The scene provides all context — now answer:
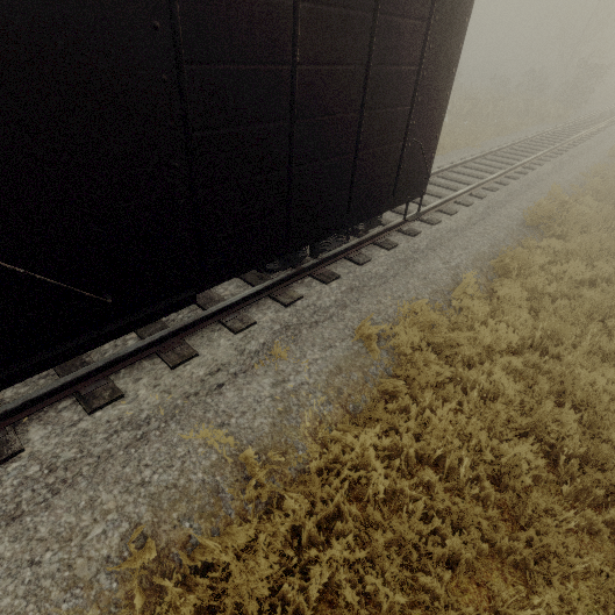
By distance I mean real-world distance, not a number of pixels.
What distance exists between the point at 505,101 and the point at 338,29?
30890mm

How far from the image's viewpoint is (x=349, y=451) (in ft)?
14.5

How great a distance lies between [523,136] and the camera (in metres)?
20.5

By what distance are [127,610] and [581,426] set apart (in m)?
5.46

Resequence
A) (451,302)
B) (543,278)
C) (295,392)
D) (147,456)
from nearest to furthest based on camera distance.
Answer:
(147,456) < (295,392) < (451,302) < (543,278)

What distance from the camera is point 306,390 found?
490 cm

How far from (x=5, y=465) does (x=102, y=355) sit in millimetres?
1622

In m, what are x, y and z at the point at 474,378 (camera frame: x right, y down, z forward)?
(2.48, 1.07, 5.56)

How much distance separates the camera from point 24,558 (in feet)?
10.1

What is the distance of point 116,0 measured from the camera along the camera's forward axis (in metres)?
2.51

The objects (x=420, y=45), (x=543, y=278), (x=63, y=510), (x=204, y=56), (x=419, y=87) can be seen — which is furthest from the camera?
(x=543, y=278)

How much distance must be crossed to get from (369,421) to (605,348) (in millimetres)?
4533

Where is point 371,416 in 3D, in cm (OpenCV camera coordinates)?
(81, 140, 473)

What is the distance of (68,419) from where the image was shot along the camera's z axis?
13.3ft

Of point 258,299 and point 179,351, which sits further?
point 258,299

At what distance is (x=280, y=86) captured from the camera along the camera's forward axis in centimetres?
384

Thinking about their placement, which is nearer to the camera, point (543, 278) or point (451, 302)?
point (451, 302)

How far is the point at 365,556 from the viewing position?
12.4 feet

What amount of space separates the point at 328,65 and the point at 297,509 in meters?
4.83

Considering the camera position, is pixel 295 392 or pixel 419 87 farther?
pixel 419 87

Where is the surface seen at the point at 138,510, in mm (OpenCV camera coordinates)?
(-1607, 1945, 3487)

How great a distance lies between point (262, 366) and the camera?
203 inches

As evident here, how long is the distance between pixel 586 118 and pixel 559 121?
11.6 ft
